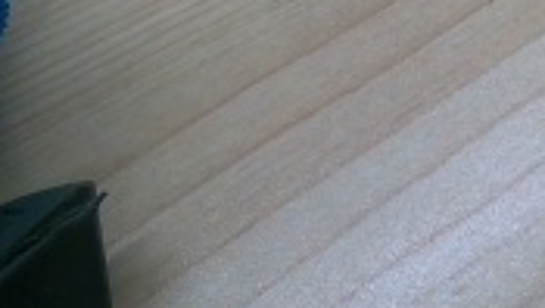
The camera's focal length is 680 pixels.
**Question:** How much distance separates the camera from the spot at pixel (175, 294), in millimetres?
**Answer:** Maybe 101 millimetres.

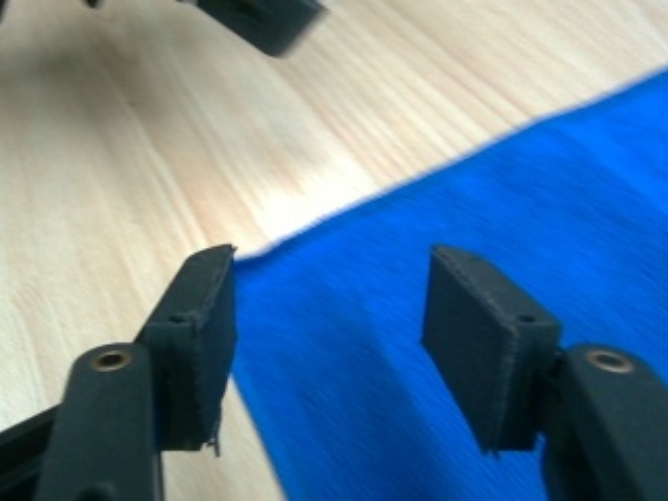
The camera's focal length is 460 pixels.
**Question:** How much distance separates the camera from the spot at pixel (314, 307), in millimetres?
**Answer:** Maybe 148 millimetres.

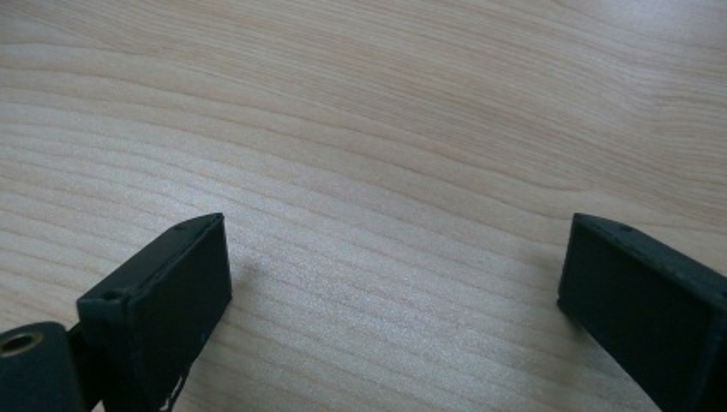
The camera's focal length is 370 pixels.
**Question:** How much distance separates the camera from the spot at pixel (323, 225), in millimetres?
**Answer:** Maybe 108 millimetres.

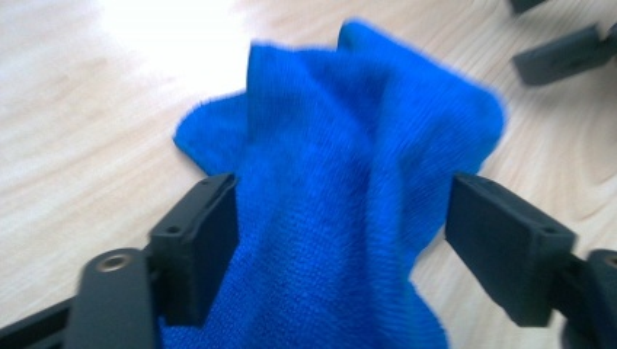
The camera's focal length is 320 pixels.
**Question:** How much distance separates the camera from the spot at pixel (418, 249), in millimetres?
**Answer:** Maybe 129 millimetres.

